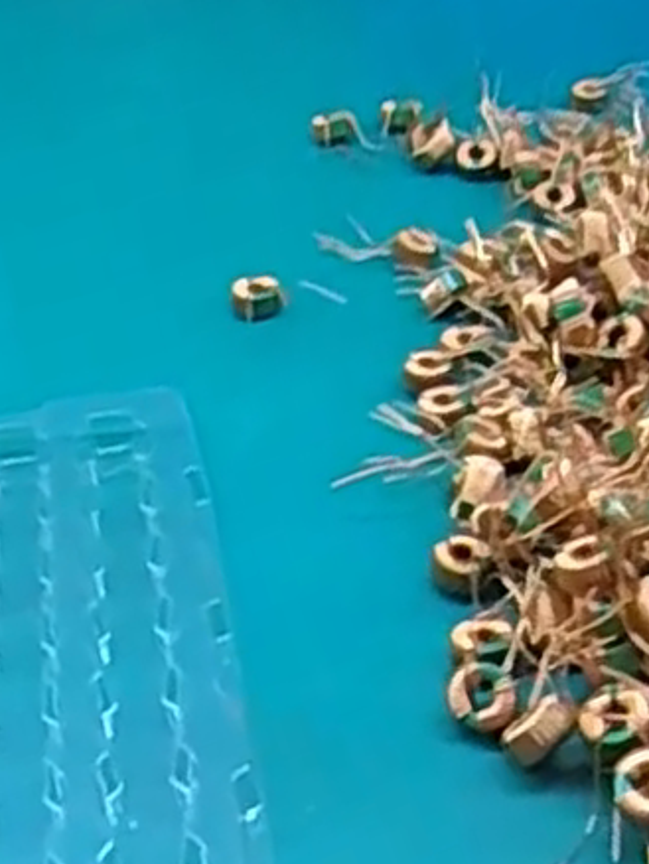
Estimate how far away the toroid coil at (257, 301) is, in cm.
61.3
